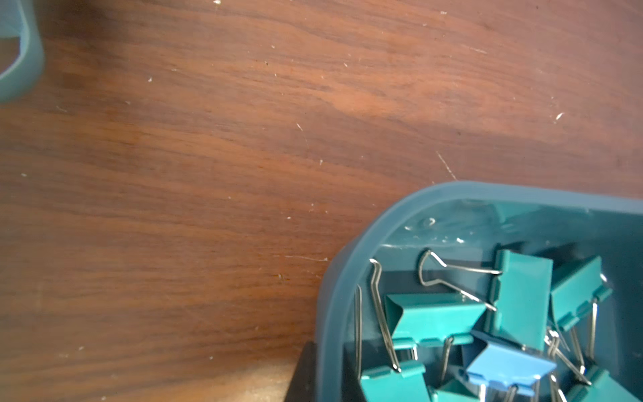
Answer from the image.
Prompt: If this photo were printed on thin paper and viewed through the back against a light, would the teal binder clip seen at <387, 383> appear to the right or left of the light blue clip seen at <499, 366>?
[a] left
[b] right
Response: [b]

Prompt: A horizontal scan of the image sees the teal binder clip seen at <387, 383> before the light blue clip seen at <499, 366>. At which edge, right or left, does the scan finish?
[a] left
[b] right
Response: [b]

